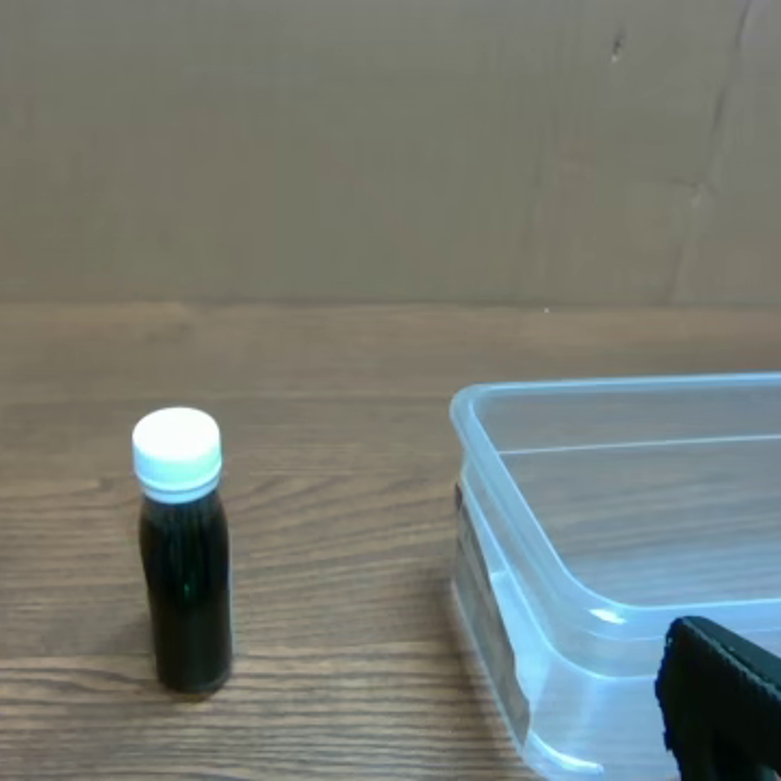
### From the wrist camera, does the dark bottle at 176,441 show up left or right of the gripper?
left

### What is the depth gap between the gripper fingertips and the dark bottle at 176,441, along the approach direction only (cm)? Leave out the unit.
13.3

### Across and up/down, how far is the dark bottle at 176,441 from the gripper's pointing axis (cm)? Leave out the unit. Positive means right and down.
-4.8, 4.6

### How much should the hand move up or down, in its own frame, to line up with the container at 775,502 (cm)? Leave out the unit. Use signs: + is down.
13.7

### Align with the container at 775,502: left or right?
right

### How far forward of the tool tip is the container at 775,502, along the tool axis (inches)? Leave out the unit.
9.0

